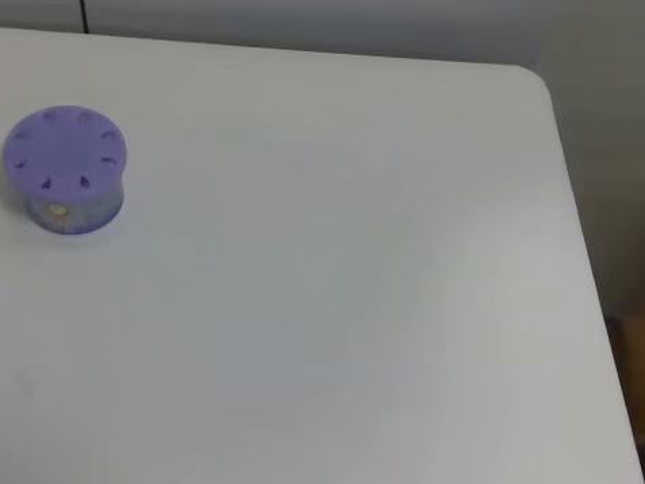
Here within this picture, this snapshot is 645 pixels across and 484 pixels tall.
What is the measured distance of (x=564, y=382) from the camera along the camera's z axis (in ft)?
1.775

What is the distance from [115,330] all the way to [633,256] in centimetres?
88.8

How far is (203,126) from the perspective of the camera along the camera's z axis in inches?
24.24

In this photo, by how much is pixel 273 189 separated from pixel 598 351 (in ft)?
0.826

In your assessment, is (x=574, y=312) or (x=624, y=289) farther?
(x=624, y=289)

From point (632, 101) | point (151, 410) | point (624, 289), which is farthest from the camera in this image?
point (624, 289)

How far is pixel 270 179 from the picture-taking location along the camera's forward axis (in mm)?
597

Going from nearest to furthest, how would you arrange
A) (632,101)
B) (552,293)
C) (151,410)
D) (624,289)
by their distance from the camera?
(151,410), (552,293), (632,101), (624,289)

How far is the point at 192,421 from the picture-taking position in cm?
49.2

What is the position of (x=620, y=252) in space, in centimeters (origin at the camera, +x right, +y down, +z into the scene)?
(42.1, 1.6, 117.1)

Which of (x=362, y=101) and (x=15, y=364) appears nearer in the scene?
(x=15, y=364)

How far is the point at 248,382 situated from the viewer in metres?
0.510

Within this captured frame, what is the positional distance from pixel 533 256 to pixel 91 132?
0.320 m

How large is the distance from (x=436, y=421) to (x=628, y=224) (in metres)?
0.691

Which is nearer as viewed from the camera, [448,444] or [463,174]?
[448,444]

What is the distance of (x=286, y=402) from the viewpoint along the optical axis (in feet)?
1.661

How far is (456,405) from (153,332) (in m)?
0.200

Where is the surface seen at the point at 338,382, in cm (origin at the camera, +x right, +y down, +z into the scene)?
(1.0, 9.0, 51.8)

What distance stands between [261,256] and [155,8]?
0.790 feet

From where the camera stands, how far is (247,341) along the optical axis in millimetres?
525

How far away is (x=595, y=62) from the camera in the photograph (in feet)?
2.595

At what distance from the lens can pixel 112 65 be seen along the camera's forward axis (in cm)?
63.5

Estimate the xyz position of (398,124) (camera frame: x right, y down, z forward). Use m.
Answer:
(0.060, -0.092, 0.641)
